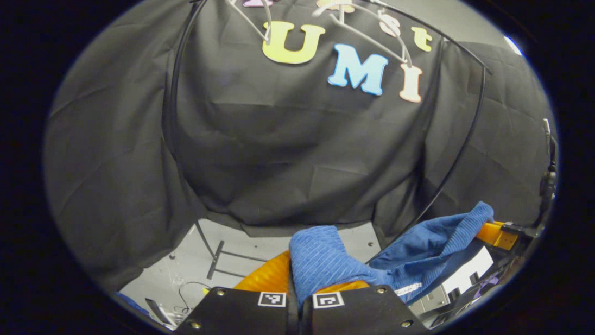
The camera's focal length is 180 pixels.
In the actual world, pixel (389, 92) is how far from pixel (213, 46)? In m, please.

1.036 m

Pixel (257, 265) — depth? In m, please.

0.829 m

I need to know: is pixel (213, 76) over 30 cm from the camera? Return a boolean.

true

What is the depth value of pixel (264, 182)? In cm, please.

99.2 cm

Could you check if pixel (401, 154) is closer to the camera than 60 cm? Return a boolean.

false

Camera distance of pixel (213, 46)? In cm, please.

57.2 cm

